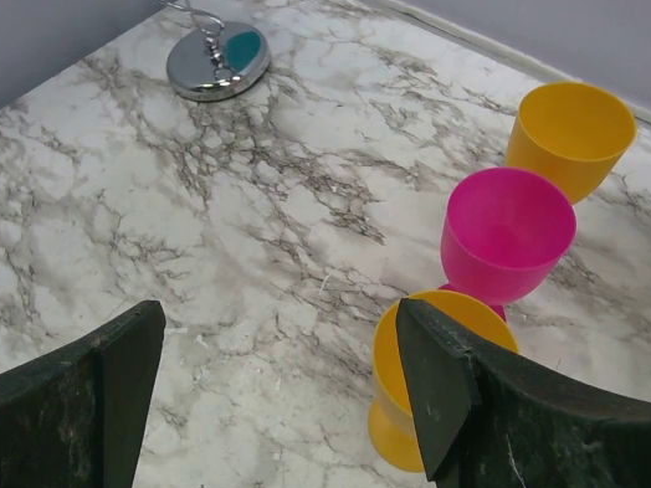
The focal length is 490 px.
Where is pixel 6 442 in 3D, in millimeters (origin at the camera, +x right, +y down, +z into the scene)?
(-45, 28, 66)

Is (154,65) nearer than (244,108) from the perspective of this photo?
No

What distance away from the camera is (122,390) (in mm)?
110

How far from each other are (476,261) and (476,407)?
0.243 meters

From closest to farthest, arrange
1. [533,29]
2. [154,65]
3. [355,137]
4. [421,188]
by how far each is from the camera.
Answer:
[421,188], [355,137], [533,29], [154,65]

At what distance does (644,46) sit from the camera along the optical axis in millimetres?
574

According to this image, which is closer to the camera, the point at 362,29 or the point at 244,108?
the point at 244,108

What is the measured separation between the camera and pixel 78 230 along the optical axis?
54.5cm

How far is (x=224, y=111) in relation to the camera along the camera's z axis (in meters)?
0.640

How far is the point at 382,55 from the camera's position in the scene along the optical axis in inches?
27.00

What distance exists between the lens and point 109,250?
528mm

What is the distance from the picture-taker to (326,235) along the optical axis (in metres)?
0.526

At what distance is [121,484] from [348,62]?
65.2cm

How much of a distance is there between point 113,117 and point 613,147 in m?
0.577

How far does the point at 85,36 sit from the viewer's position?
2.446 ft

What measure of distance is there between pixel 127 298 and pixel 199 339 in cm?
9.5

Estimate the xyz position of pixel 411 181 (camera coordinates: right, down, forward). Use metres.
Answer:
(0.097, -0.070, 0.560)

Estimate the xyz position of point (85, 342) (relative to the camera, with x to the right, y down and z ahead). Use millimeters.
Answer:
(-53, 21, 104)

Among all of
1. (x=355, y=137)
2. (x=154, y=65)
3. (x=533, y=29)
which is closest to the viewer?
(x=355, y=137)

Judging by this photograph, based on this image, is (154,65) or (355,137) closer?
(355,137)

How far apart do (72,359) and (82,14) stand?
2.627 ft

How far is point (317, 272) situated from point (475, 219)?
182 mm

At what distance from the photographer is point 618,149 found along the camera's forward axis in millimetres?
377
